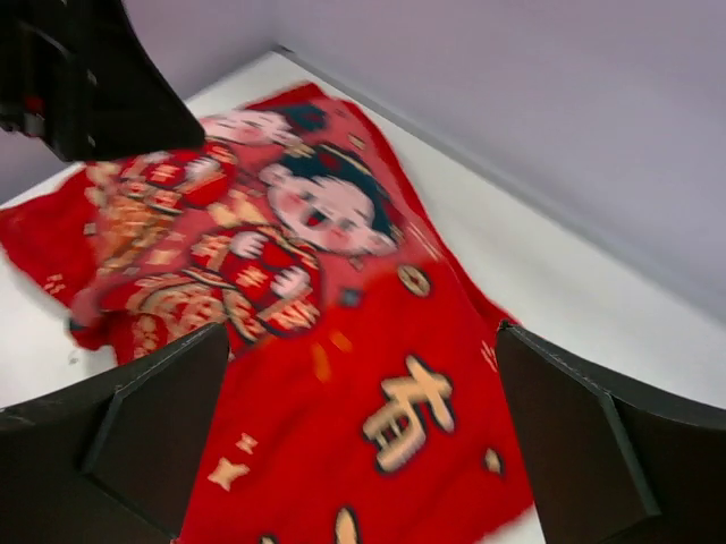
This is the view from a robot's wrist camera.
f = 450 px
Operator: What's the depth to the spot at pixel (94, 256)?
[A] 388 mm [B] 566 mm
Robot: [B]
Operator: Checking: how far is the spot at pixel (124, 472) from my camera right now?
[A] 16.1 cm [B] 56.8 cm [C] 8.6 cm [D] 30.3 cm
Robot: [C]
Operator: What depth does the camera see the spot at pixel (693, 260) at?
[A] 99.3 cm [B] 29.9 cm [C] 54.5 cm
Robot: [C]
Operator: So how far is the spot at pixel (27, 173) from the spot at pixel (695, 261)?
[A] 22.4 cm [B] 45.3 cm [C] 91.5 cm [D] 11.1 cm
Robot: [C]
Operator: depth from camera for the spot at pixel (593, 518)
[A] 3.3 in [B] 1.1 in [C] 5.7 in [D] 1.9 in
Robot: [A]
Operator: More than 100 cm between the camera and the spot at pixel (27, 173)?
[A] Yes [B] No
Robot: [B]
